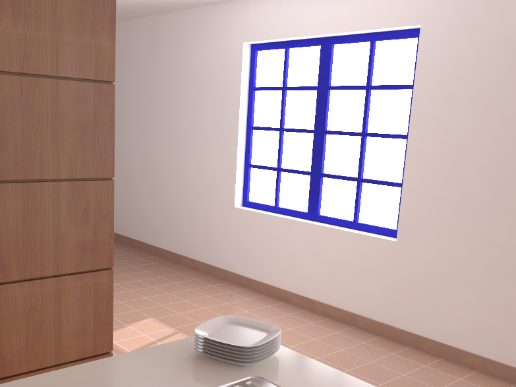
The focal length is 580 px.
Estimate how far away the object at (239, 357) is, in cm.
172.6
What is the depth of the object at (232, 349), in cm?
171.9
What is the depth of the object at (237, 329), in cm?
171.5
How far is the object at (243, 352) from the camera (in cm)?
172.4
